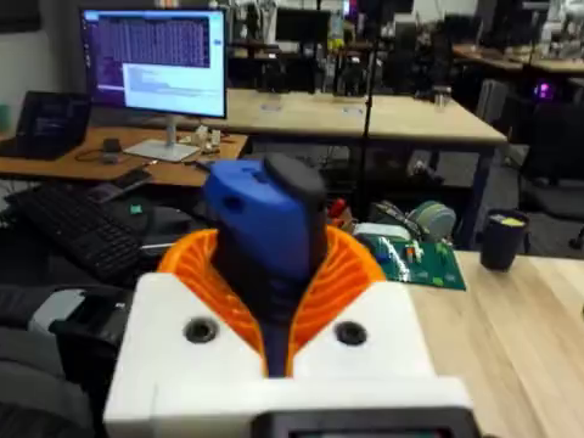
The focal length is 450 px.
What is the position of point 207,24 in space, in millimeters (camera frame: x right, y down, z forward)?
(-253, -580, 1306)

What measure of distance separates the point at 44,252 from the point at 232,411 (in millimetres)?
967

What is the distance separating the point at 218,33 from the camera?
1315mm

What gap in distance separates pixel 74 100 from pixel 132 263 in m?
1.048

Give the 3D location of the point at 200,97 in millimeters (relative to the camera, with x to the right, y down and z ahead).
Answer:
(-294, -387, 1399)

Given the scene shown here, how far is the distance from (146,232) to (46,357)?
1.743 ft

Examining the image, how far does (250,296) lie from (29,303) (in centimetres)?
30.3

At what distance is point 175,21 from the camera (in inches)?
51.76

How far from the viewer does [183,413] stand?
73mm

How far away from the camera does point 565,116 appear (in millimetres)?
2311

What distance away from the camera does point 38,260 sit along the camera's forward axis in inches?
34.27

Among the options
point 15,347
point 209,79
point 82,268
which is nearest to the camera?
point 15,347

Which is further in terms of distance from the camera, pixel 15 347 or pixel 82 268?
pixel 82 268

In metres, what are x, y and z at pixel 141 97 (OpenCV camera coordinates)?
(-0.500, -0.403, 1.446)

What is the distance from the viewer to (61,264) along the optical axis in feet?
2.787

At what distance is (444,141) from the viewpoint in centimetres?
175.8

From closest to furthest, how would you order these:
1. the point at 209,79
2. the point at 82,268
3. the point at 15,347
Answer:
the point at 15,347, the point at 82,268, the point at 209,79

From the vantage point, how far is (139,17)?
4.398 feet

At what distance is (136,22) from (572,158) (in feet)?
7.176

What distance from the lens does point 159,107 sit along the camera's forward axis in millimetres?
1445

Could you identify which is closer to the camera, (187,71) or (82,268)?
(82,268)

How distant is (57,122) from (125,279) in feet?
3.523
